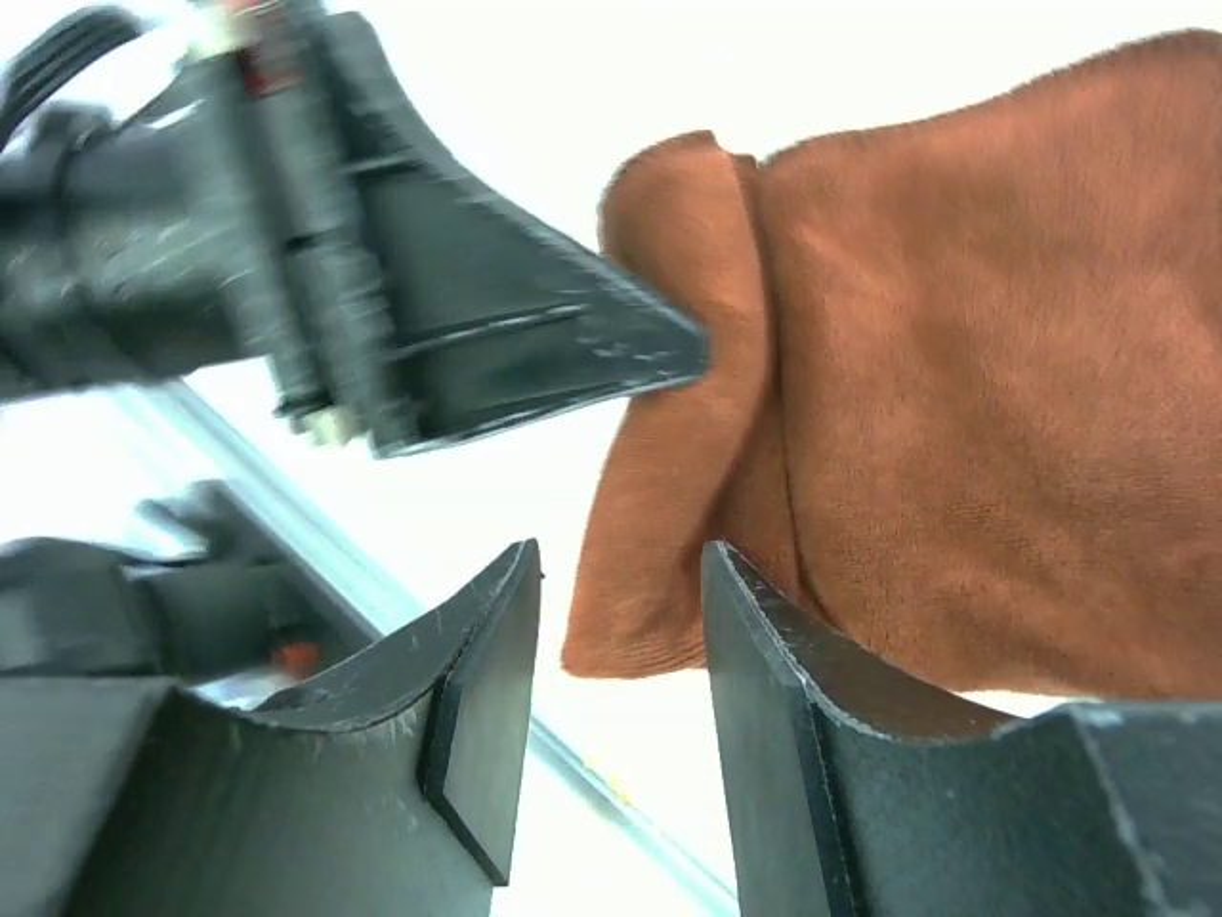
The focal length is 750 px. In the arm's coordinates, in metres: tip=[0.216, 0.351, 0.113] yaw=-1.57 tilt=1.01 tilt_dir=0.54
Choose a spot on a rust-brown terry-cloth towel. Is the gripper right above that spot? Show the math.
Rust-brown terry-cloth towel: at (948, 428)
Spot straight below the gripper: (789, 523)
Offset right in the image ≈ 0.037 m
Offset up in the image ≈ 0.027 m
Image right, in the arm's axes = (cos(yaw), sin(yaw)) = (cos(-1.57), sin(-1.57)) = (0.001, -1.000)
Image up, in the arm's axes = (-sin(yaw), cos(yaw)) = (1.000, 0.001)
Move = offset right × image right + offset up × image up = 0.037 × (0.001, -1.000) + 0.027 × (1.000, 0.001) = (0.027, -0.037) m
Goal = tip + move = (0.216, 0.351) + (0.027, -0.037) = (0.243, 0.314) m
Length of the move = √(0.027² + (-0.037)²) = 0.046 m
Lined up (within 0.02 m)? 0.046 ≥ 0.02, so no
